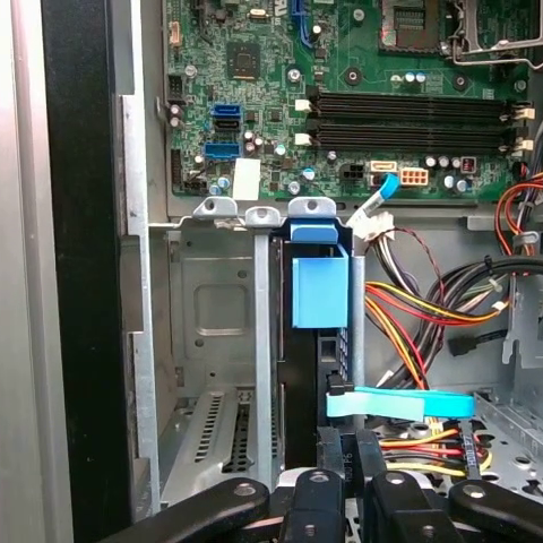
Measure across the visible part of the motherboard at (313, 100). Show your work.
True span ~ 23.9 cm
Opposite edges: (166, 100), (525, 100)
Apparent span = 525 - 166 = 359 px
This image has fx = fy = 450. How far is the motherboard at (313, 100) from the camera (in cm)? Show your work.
Depth = focal length * true span / apparent span = 450 * 23.9 / 359 = 30.0 cm
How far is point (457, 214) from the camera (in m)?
0.323
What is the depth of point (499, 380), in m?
0.347
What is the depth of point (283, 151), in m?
0.286
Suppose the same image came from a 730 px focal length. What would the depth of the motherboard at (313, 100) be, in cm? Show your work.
Depth = focal length * true span / apparent span = 730 * 23.9 / 359 = 48.6 cm
